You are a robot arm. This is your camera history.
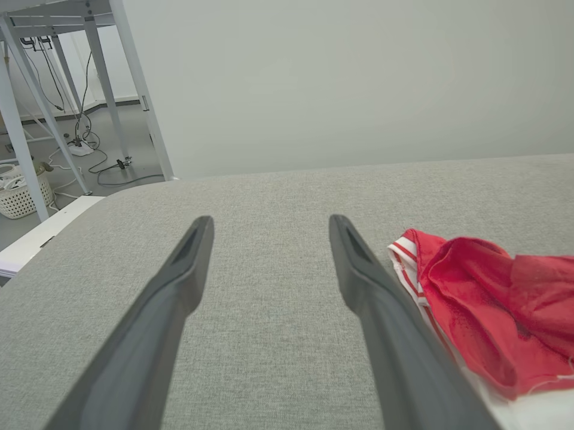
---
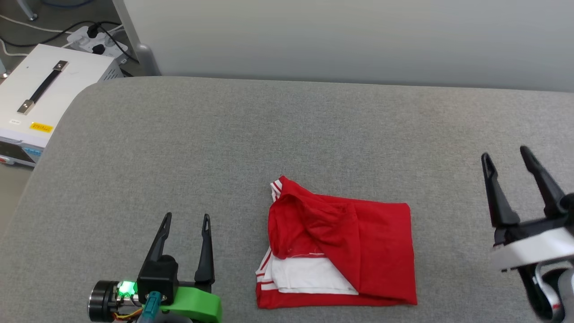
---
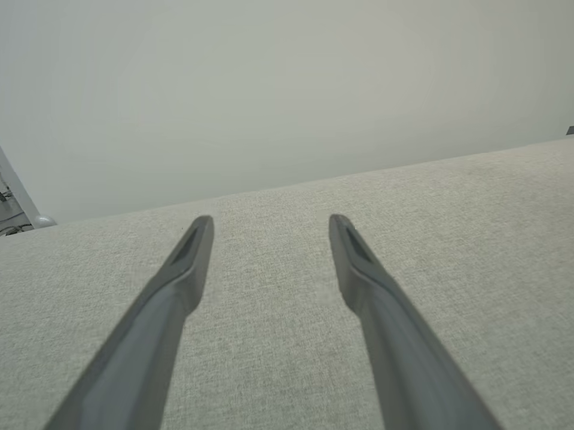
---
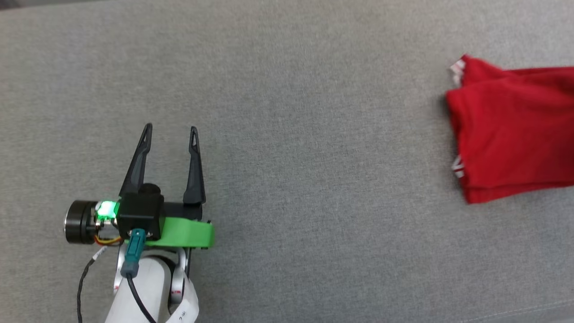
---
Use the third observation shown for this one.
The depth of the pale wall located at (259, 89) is 48.7 cm.
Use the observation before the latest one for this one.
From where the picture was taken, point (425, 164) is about 41.9 cm away.
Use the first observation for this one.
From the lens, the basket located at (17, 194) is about 110.6 cm away.
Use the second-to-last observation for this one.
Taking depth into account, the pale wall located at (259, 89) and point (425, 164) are 28.6 cm apart.
